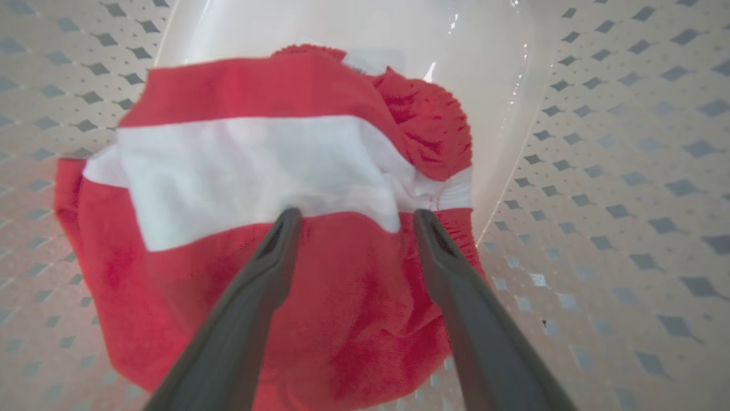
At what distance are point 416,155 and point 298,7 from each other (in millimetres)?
97

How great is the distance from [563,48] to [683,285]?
99mm

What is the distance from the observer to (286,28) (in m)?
0.142

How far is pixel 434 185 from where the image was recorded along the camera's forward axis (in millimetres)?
122

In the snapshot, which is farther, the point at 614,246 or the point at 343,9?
the point at 343,9

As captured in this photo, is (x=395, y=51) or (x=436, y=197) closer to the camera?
(x=436, y=197)

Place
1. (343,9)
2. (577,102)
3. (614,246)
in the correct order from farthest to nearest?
(343,9)
(577,102)
(614,246)

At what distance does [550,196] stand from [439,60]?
8.6 centimetres

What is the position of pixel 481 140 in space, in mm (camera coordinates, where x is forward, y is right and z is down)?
(152, 61, -34)

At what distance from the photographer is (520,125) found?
5.37 inches

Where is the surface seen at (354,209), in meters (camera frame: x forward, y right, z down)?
(0.111, -0.004, 0.002)

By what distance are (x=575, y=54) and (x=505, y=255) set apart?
0.285ft

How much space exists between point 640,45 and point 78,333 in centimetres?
25.2

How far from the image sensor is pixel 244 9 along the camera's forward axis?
0.452 feet

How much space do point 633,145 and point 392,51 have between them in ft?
0.360

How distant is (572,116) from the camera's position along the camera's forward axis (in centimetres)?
11.0

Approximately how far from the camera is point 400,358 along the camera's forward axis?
13.3 cm

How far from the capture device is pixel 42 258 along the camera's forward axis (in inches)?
4.98

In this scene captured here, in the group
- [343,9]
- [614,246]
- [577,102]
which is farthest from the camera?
[343,9]

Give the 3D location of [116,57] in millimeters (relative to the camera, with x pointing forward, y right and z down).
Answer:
(129, -115, -68)

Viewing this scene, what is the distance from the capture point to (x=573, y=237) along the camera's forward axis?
10.0cm

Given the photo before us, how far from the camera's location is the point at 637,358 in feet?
0.236

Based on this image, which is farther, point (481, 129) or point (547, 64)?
point (481, 129)
